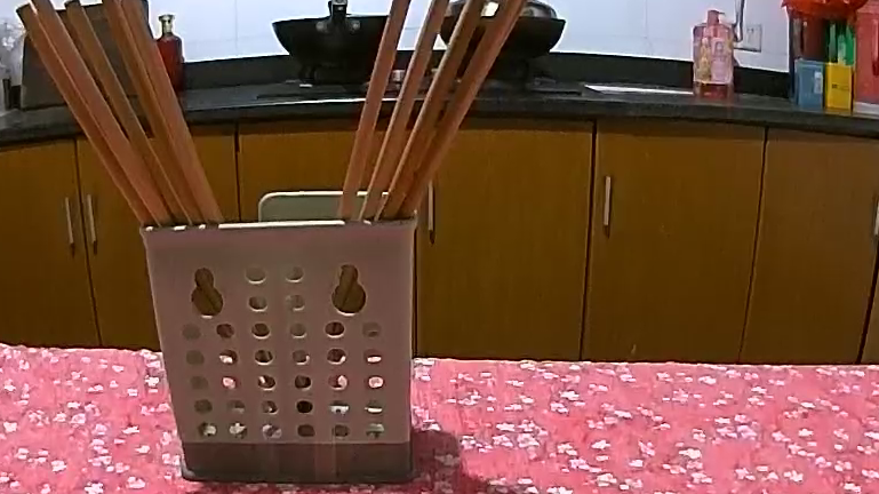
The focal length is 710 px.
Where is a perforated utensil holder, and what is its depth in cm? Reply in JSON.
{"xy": [280, 324], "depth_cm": 33.9}
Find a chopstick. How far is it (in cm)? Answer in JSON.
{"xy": [368, 205], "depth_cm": 31.8}
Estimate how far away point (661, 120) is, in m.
1.429
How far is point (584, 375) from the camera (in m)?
0.500
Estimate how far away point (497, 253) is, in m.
1.530
